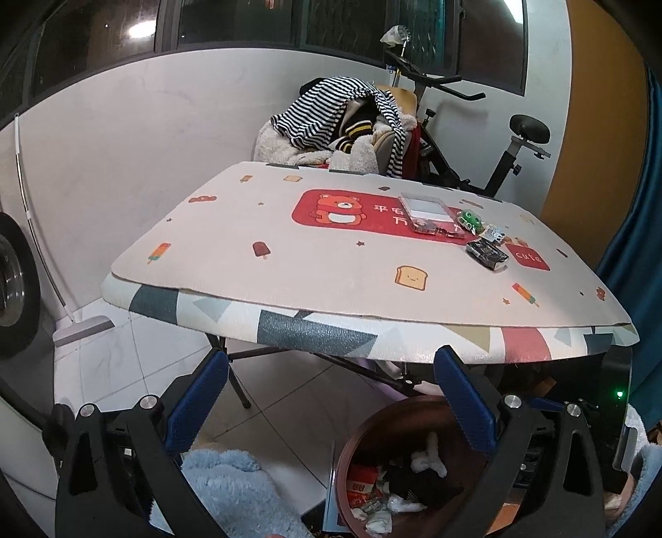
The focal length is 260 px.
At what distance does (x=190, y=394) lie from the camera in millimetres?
71

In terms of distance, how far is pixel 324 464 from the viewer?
510 millimetres

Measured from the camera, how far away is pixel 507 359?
0.221 meters

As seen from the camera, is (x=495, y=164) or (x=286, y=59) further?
(x=495, y=164)

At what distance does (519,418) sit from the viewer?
0.170 ft

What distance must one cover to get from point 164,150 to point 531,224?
1.319 m

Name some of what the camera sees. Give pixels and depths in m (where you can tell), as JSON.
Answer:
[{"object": "black wrapper", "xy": [487, 253], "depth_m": 0.343}, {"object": "table", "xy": [290, 265], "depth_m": 0.313}, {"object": "exercise bike", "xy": [501, 172], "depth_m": 0.888}, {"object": "clear plastic case", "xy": [430, 215]}, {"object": "green toy", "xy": [472, 219], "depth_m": 0.427}]

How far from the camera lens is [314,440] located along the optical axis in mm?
561

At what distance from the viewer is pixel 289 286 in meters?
0.283

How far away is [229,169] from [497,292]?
0.674 m

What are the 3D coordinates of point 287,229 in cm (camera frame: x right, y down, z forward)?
(-6.4, -7.1, 38.4)

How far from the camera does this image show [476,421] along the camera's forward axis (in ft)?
0.209

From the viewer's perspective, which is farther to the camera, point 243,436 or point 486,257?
point 243,436

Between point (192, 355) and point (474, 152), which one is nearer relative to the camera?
point (192, 355)

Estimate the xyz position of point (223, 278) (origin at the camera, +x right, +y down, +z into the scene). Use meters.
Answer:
(-0.127, 0.004, 0.286)

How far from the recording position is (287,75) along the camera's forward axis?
0.936 meters

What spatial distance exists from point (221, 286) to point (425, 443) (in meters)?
0.435

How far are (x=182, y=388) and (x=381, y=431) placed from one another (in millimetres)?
382
